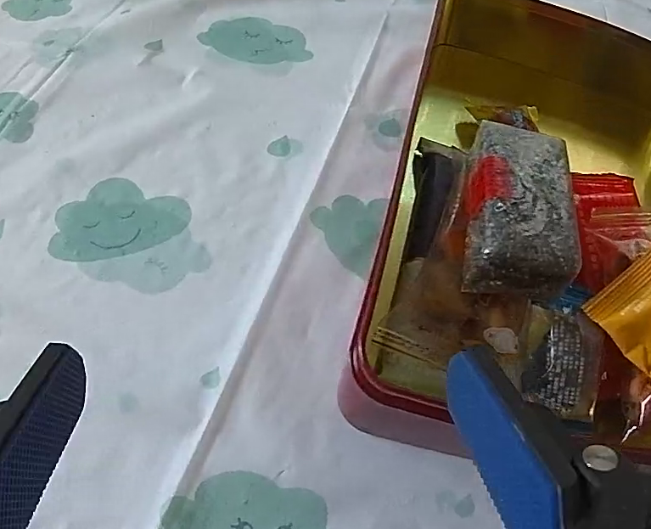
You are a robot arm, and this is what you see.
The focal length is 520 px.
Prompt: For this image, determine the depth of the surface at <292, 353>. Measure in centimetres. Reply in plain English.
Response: From where the picture was taken, the surface at <292, 353> is about 20.1 cm away.

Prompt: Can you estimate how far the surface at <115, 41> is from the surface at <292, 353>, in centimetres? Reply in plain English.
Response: The surface at <292, 353> and the surface at <115, 41> sit about 22.9 cm from each other.

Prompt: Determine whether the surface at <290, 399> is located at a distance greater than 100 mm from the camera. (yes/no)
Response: Yes.

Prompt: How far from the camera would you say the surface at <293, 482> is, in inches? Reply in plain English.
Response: From the lens, the surface at <293, 482> is about 6.9 in away.

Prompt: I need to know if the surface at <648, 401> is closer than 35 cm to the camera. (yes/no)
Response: Yes.

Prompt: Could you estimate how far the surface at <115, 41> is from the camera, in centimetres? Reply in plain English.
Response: The distance between the lens and the surface at <115, 41> is 29.0 cm.

